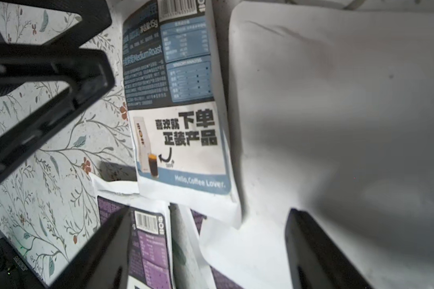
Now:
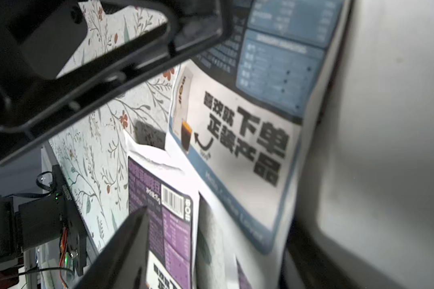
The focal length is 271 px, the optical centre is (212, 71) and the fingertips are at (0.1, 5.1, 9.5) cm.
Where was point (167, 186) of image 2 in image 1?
[140, 211]
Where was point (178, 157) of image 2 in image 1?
[148, 184]
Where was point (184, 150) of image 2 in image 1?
[154, 176]
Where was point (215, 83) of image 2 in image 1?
[159, 109]
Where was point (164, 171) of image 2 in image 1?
[136, 199]
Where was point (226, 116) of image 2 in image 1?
[173, 125]
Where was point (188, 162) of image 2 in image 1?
[158, 183]
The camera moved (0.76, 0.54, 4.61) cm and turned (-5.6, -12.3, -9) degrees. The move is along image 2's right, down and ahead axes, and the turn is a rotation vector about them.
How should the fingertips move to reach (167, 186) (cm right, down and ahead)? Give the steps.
Match in image 1: (140, 211)
Lens distortion: small
Corrected for the turn = (140, 211) rotated by (5.6, 12.3, 9) degrees = (184, 167)
Parallax in y = 167 - 186 = -19 px
Pixels from centre = 167 - 71 = 96 px
Depth = (focal length × move down - pixels from centre × move ahead) / parallax = (271 × 0.54 - 96 × 4.61) / (-19) = (146.34 - 442.56) / (-19) = -296.22 / (-19) = 15.6 cm
Right of the camera ≈ -2.6 cm
Down from the camera ≈ 6.2 cm
Offset = (right, down, depth) - fingertips = (-2.6, 6.2, 15.6) - (0.1, 5.1, 9.5) = (-2.7, 1.1, 6.1) cm
Would the fingertips close on that exact spot? no
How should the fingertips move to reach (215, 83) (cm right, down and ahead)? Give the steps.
Match in image 1: (159, 109)
Lens distortion: small
Corrected for the turn = (159, 109) rotated by (5.6, 12.3, 9) degrees = (215, 78)
Parallax in y = 78 - 83 = -5 px, too small to triangulate
Depth ≈ 10.7 cm
Right of the camera = (x - centre x) × depth / focal length = (215 - 212) × 10.7 / 271 = 0.1 cm
Down from the camera = (y - centre y) × depth / focal length = (83 - 71) × 10.7 / 271 = 0.5 cm
Offset = (right, down, depth) - fingertips = (0.1, 0.5, 10.7) - (0.1, 5.1, 9.5) = (0.0, -4.6, 1.2) cm
Would the fingertips close on that exact spot? no
